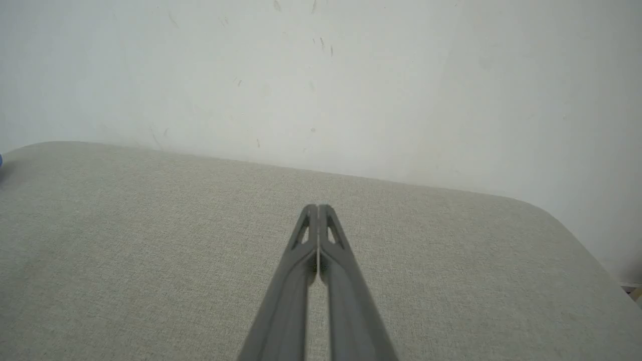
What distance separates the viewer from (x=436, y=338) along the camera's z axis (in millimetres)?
216

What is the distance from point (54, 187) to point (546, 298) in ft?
2.15

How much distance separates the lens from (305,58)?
44.7 cm

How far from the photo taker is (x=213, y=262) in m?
0.26

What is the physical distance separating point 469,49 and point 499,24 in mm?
52

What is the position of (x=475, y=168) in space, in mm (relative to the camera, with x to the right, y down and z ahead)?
(330, -23, 515)

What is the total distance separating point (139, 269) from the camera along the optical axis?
243mm

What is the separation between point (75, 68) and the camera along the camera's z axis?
0.52m

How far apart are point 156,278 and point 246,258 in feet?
0.28

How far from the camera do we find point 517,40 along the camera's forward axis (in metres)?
0.38

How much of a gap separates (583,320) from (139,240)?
0.49 m

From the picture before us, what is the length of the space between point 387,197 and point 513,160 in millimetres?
306

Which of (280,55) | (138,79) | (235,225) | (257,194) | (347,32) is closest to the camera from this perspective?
(235,225)

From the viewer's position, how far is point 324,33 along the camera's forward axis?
1.379 ft

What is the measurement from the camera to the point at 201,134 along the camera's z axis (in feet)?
1.87

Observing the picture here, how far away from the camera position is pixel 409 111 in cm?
47.1

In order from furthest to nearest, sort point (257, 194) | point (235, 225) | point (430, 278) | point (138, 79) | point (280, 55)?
point (138, 79) → point (280, 55) → point (257, 194) → point (235, 225) → point (430, 278)

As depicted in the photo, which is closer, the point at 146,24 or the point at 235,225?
the point at 235,225

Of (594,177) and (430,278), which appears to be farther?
(594,177)

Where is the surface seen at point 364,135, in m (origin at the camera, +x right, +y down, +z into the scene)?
(0.094, -0.091, 0.513)

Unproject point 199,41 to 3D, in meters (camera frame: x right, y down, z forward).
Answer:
(-0.222, -0.257, 0.457)

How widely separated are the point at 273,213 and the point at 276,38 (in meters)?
0.31

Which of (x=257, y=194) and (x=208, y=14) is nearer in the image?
(x=257, y=194)
